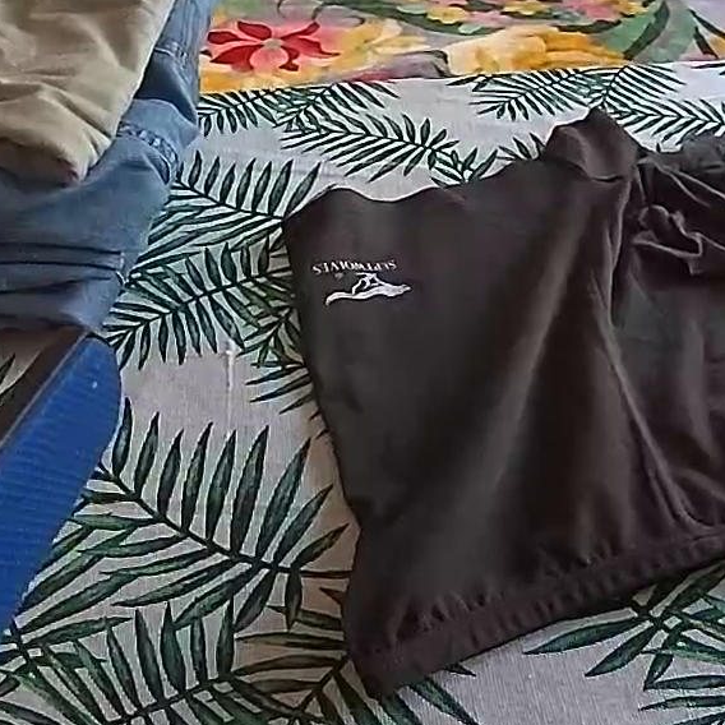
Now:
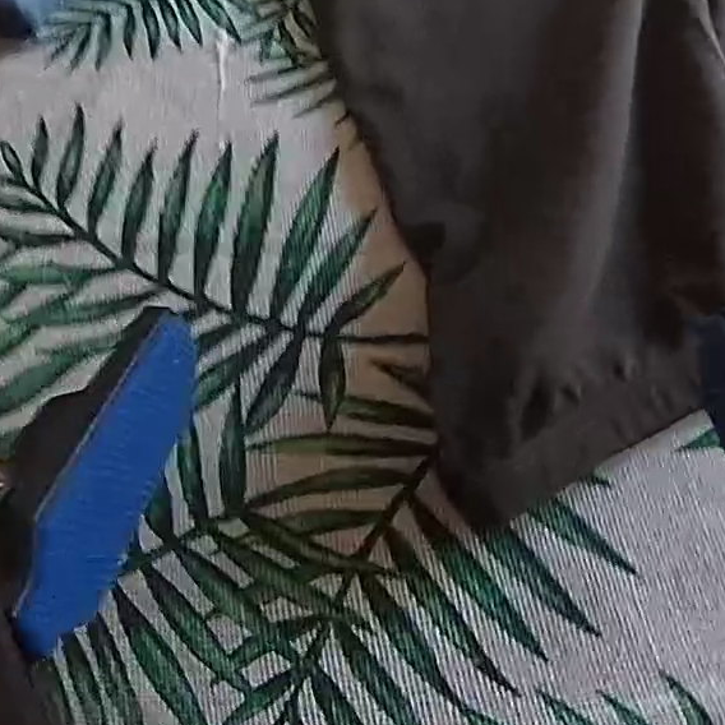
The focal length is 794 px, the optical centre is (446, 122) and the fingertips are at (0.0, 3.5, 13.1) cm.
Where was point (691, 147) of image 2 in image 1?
[569, 430]
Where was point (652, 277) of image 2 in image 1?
[523, 530]
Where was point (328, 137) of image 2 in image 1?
[303, 430]
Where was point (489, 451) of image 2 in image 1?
[374, 649]
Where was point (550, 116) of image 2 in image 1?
[466, 410]
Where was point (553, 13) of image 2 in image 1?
[487, 315]
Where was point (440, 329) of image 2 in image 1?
[357, 569]
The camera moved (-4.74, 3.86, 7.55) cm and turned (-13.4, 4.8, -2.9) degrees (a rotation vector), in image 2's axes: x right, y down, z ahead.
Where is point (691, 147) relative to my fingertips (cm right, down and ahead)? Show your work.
In image 1: (569, 430)
Lens distortion: noticeable, but triangulation still works here
Corrected for the turn = (569, 430) rotated by (13.4, -4.8, 2.9) degrees = (486, 233)
Disparity in x = 486 - 691 = -205 px
Pixels from centre = 486 - 446 = 40 px
Depth = (focal length × move right - pixels from centre × move ahead) / disparity = (794 × (-4.74) - 40 × 7.55) / (-205) = (-3763.56 - 302) / (-205) = -4065.56 / (-205) = 19.8 cm
Right of the camera ≈ 6.3 cm
Down from the camera ≈ 0.6 cm
From the fingertips = (right, down, depth) - fingertips = (6.3, 0.6, 19.8) - (0.0, 3.5, 13.1) = (6.3, -2.9, 6.7) cm
Would closing now pinch that exact spot? no
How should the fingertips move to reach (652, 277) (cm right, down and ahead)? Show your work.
In image 1: (523, 530)
Lens distortion: noticeable, but triangulation still works here
Corrected for the turn = (523, 530) rotated by (13.4, -4.8, 2.9) degrees = (438, 317)
Disparity in x = 438 - 652 = -214 px
Pixels from centre = 438 - 446 = -8 px
Depth = (focal length × move right - pixels from centre × move ahead) / disparity = (794 × (-4.74) - (-8) × 7.55) / (-214) = (-3763.56 - (-60.4)) / (-214) = -3703.16 / (-214) = 17.3 cm
Right of the camera ≈ 4.7 cm
Down from the camera ≈ 3.5 cm
From the fingertips = (right, down, depth) - fingertips = (4.7, 3.5, 17.3) - (0.0, 3.5, 13.1) = (4.7, 0.0, 4.2) cm
Would closing now pinch that exact spot? no
